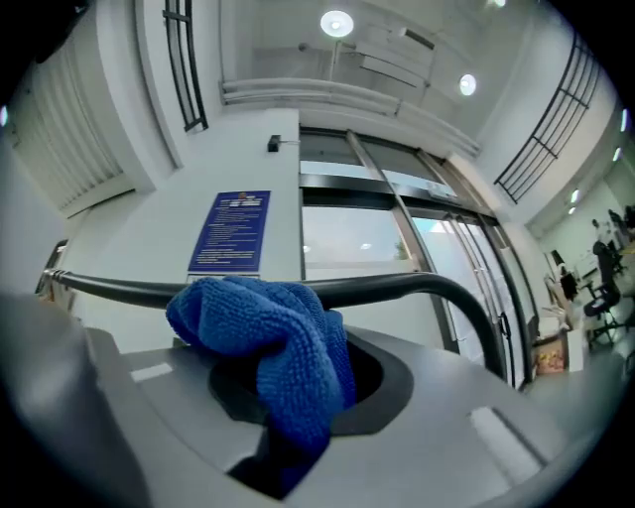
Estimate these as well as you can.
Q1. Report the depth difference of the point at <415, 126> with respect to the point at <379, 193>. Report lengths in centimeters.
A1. 81.7

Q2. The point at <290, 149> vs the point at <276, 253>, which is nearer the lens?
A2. point at <276, 253>

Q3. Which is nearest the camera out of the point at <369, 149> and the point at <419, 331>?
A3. point at <419, 331>

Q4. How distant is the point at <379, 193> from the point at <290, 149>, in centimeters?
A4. 86.0

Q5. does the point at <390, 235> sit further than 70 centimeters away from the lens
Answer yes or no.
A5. Yes.

